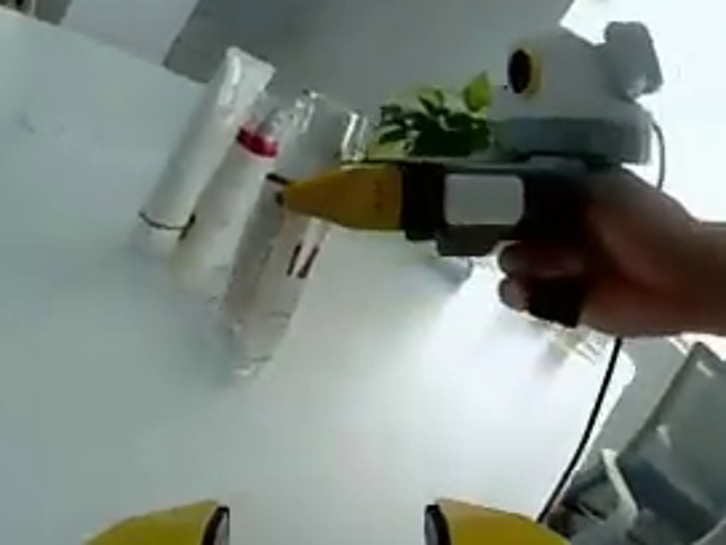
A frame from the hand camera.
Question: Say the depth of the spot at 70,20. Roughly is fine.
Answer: about 2265 millimetres

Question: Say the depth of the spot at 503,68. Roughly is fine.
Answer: about 2605 millimetres

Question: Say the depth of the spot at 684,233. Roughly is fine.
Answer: about 247 millimetres

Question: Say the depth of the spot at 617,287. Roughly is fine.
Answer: about 279 millimetres

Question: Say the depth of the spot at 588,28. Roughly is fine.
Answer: about 2446 millimetres

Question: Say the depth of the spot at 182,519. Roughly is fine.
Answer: about 101 millimetres

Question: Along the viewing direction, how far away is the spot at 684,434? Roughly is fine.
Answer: about 1196 millimetres

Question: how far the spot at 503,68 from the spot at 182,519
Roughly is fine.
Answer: about 2814 millimetres

